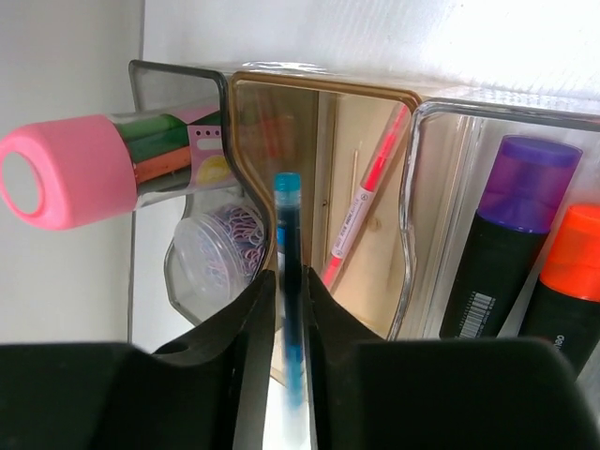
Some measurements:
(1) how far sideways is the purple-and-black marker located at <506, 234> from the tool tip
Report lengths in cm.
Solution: right 8.6 cm
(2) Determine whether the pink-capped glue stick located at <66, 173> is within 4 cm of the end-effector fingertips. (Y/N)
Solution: N
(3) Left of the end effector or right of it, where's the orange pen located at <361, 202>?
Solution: right
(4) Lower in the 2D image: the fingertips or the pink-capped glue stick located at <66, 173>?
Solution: the fingertips
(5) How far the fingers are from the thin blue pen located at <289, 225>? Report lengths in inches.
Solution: 1.1 in
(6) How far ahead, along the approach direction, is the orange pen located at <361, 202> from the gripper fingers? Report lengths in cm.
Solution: 6.1 cm
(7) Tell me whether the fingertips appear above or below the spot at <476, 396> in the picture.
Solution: above
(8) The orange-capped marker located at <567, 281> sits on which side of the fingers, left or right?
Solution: right
